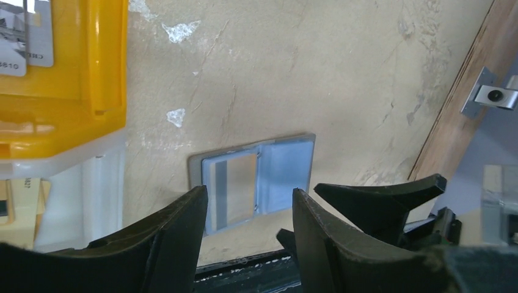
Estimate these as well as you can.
What's the remaining forward stroke to the thin card at (x=40, y=48)? Reply in plain English. -> Roughly 0.071 m ahead of the tips.
The thin card at (x=40, y=48), relative to the gripper: left side or right side? Reply in plain English. -> Left for the thin card at (x=40, y=48).
